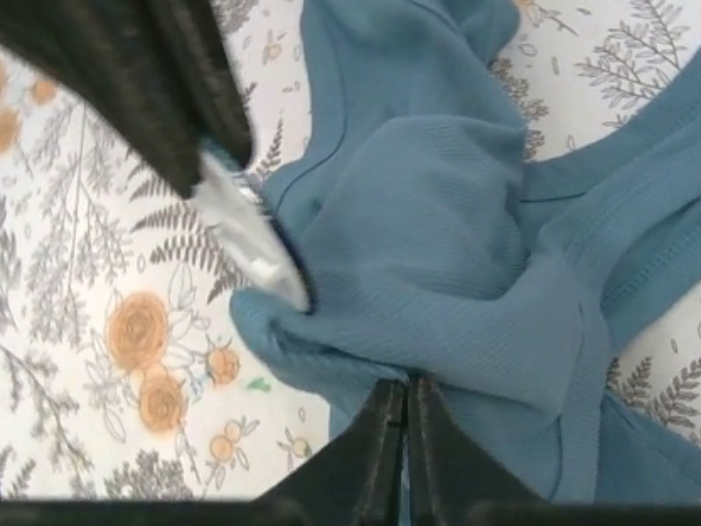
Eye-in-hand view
camera to pixel (x=307, y=309) distance pls
Answer: Approx. 5.0 inches
is pixel (x=224, y=430) closer than 30 inches to the camera
Yes or no?
Answer: Yes
What's the camera depth reading for pixel (x=353, y=95)?
Answer: Approx. 12.4 inches
Can you measure pixel (x=690, y=287) to pixel (x=344, y=462)?
Answer: Approx. 7.4 inches
